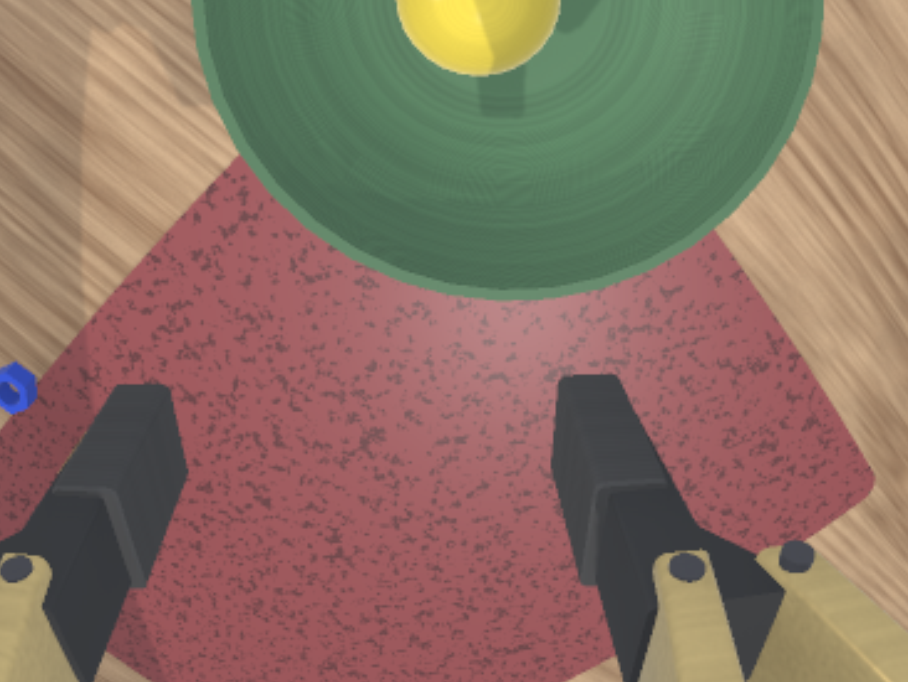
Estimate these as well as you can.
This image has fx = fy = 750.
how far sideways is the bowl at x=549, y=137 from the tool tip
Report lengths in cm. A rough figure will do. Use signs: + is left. -5
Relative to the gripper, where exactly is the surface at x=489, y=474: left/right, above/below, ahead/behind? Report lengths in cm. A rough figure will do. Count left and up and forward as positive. [-4, -9, 10]
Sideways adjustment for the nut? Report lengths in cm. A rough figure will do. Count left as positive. 14
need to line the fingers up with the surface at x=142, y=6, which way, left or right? left
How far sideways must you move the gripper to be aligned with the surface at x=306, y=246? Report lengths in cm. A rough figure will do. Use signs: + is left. 2
